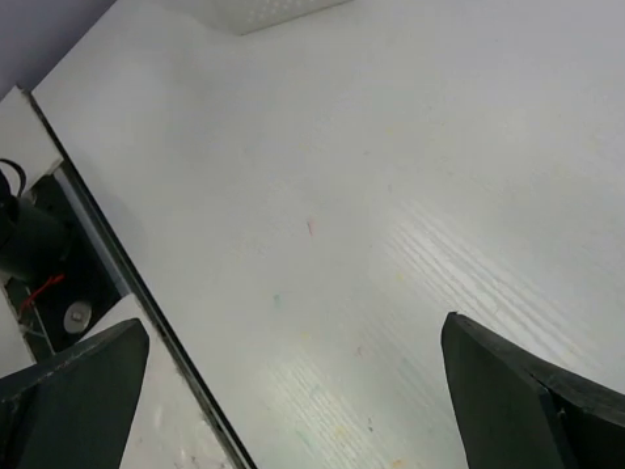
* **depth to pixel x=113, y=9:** 61.1 centimeters
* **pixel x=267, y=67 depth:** 44.9 centimeters
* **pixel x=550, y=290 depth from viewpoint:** 27.5 centimeters
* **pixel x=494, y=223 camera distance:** 30.4 centimeters
